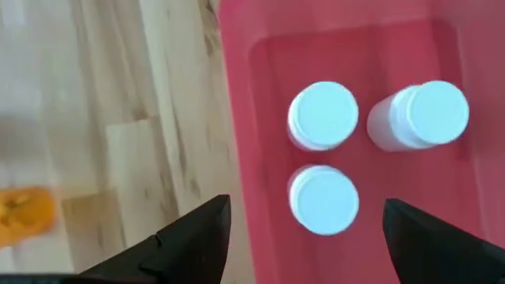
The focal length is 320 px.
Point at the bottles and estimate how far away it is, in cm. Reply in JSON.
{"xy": [322, 115], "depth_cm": 17.5}
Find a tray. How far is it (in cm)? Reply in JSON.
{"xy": [497, 176], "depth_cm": 23.4}
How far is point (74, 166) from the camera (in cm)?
24.3
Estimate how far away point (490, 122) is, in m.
0.229
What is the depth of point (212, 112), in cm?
24.5
